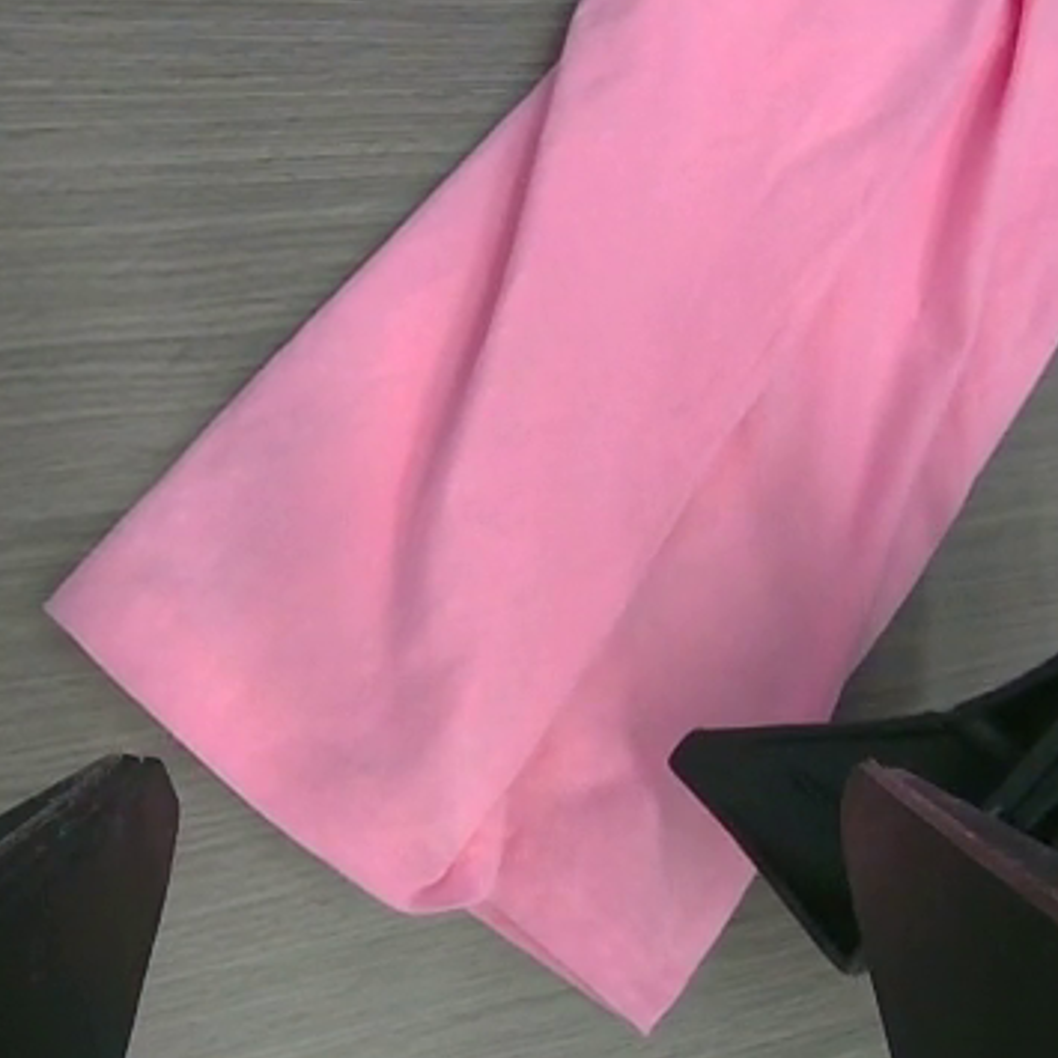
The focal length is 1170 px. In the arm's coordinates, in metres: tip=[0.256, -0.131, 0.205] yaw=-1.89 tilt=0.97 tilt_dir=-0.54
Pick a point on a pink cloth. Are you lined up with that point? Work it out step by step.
Pink cloth: at (612, 460)
Where the gripper would land if lowered straight down: (318, 746)
Gap right in the picture ≈ 0.083 m
Gap up in the picture ≈ 0.081 m
Picture right, in the arm's axes = (cos(yaw), sin(yaw)) = (cos(-1.89), sin(-1.89)) = (-0.314, -0.949)
Picture up, in the arm's axes = (-sin(yaw), cos(yaw)) = (0.949, -0.314)
Move = gap right · picture right + gap up · picture up = 0.083 · (-0.314, -0.949) + 0.081 · (0.949, -0.314) = (0.051, -0.104) m
Goal = tip + move = (0.256, -0.131) + (0.051, -0.104) = (0.307, -0.235) m
Length of the move = √(0.051² + (-0.104)²) = 0.116 m
Lined up (within 0.02 m)? 0.116 ≥ 0.02, so no
